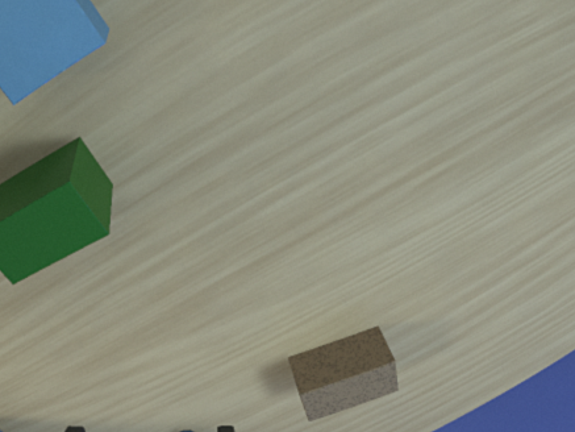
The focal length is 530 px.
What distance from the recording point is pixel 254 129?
0.255 meters

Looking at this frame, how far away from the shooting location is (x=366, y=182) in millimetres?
288

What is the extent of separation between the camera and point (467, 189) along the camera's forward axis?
30.8 cm

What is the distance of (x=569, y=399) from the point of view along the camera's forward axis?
525mm

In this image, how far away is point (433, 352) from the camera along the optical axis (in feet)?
1.279

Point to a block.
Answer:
[46,212]

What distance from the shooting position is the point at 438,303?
0.359 metres

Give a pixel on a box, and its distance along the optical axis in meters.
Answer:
(13, 8), 0.169 meters
